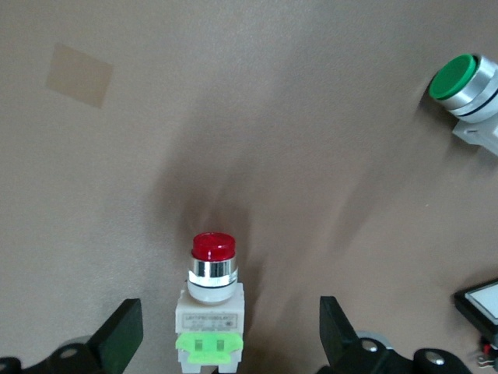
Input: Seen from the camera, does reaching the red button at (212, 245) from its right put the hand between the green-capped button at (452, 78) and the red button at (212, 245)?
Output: Yes
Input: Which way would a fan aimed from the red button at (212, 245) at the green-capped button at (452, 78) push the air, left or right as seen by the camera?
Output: Right
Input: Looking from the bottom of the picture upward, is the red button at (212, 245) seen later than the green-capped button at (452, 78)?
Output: No
